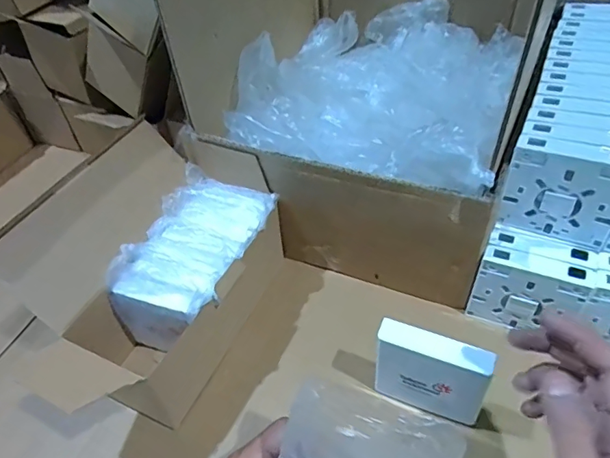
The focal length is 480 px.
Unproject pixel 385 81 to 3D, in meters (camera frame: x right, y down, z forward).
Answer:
(0.083, -0.152, 0.498)

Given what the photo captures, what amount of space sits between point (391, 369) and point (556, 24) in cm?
40.6

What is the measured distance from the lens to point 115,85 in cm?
59.4

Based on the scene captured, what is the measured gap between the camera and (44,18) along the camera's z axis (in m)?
0.556

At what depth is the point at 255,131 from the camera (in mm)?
462

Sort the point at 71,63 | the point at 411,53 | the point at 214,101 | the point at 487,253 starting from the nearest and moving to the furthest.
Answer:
the point at 487,253
the point at 214,101
the point at 411,53
the point at 71,63

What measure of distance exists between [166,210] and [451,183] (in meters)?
0.266

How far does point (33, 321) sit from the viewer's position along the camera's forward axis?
51.2 centimetres

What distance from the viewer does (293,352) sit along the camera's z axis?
465mm

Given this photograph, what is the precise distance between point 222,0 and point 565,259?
38.9cm

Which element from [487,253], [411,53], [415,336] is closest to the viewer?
[415,336]

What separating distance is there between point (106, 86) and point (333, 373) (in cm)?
44.6

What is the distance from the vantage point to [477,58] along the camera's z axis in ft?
1.738

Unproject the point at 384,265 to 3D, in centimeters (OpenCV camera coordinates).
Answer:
(8.1, 3.8, 49.6)

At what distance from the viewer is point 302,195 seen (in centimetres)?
46.5

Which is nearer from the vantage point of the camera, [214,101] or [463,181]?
[463,181]

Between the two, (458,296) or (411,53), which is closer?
(458,296)

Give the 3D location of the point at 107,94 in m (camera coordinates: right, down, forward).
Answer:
(-0.255, -0.174, 0.602)

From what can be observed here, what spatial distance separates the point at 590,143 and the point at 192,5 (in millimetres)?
351

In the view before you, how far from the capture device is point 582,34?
500 millimetres

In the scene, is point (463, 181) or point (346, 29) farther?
point (346, 29)

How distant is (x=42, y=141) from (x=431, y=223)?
0.631 metres

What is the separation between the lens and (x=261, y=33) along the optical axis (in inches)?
20.61
